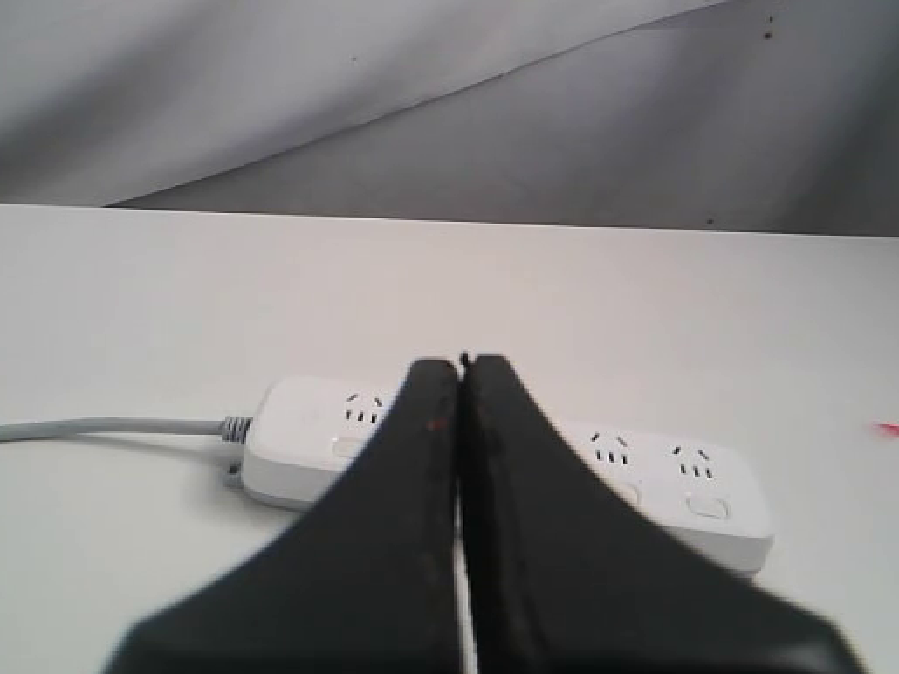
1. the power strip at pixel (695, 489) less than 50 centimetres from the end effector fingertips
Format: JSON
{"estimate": true}
